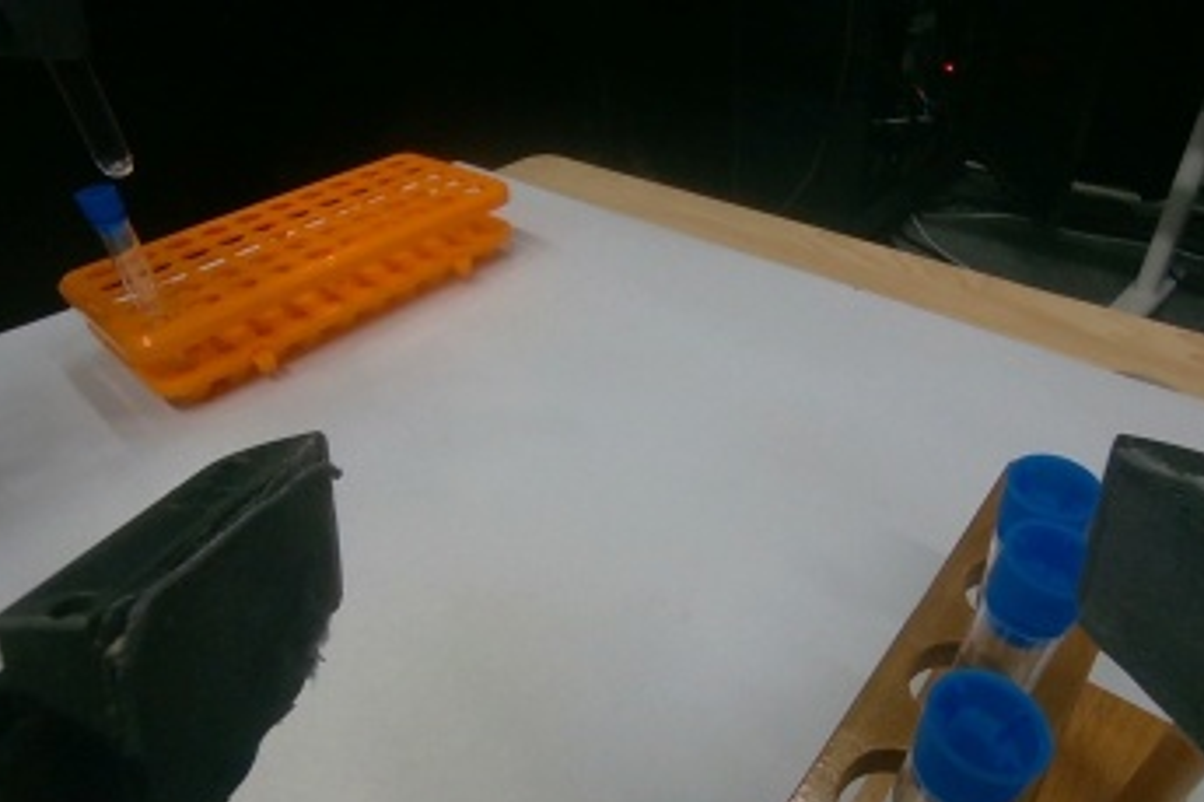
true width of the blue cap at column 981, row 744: 0.8 inches
